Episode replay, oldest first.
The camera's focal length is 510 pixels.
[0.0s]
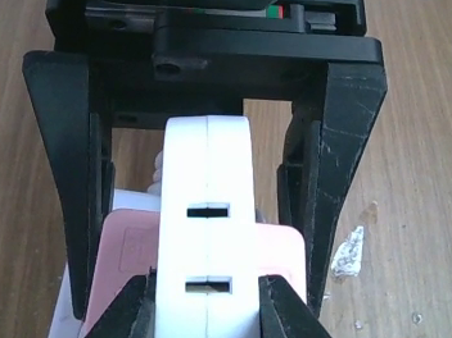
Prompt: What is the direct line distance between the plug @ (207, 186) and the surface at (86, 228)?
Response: I get 68mm.

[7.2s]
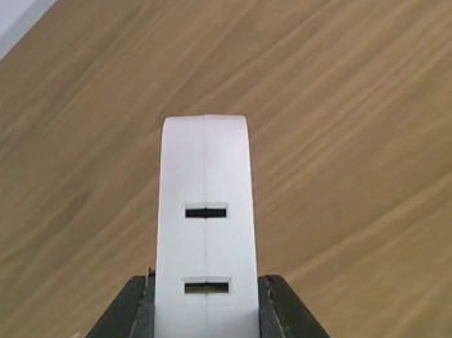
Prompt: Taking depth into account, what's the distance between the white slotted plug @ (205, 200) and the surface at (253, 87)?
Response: Straight line: 178mm.

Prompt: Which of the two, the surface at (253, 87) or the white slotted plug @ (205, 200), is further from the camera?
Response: That's the surface at (253, 87).

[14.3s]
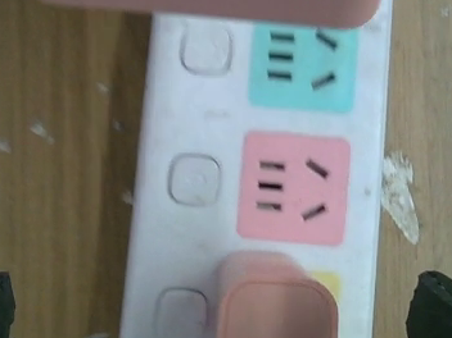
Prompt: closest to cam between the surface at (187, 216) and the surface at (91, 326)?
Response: It's the surface at (187, 216).

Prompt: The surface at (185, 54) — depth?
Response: Looks like 159mm.

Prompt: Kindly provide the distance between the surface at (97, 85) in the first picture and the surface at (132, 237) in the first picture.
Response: Looks like 55mm.

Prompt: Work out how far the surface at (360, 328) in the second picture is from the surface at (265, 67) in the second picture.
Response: They're about 130mm apart.

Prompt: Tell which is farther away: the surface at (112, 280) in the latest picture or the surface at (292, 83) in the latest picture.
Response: Farther: the surface at (112, 280) in the latest picture

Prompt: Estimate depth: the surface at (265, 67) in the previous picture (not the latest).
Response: Around 257mm.

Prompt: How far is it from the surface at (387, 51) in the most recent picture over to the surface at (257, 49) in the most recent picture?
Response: Roughly 42mm in a straight line.

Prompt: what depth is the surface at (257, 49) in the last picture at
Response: That's 160mm.

